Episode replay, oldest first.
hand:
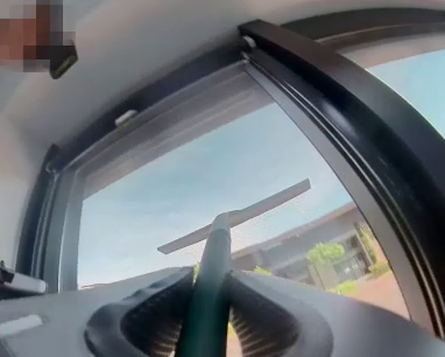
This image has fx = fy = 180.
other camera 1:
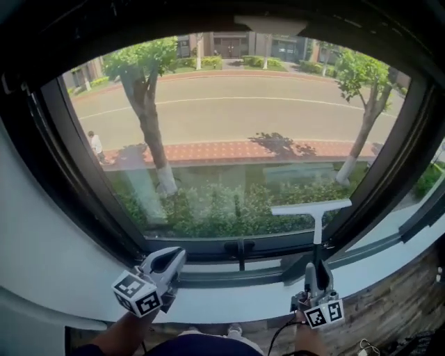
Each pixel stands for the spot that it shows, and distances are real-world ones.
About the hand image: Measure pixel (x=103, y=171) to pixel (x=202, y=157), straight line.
approximately 432 millimeters
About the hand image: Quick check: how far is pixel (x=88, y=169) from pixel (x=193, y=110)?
approximately 475 millimeters
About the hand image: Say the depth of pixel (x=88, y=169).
approximately 591 millimeters
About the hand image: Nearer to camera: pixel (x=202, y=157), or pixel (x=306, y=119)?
pixel (x=306, y=119)
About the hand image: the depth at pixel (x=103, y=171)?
approximately 608 millimeters
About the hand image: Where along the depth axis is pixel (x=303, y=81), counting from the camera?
approximately 300 millimeters
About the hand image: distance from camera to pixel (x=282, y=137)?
approximately 404 millimeters
